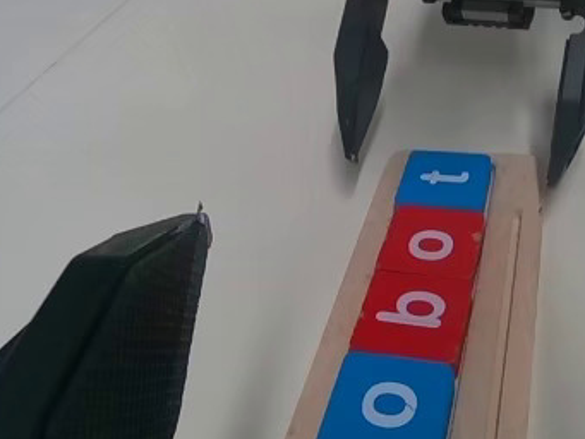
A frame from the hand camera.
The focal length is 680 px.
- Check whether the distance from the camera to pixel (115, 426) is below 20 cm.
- Yep.
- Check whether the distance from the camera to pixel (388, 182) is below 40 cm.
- Yep.
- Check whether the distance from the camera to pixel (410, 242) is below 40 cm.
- Yep.
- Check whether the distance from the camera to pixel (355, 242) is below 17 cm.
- Nope.
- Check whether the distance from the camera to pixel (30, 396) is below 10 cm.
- Yep.
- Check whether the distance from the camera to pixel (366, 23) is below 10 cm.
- Nope.
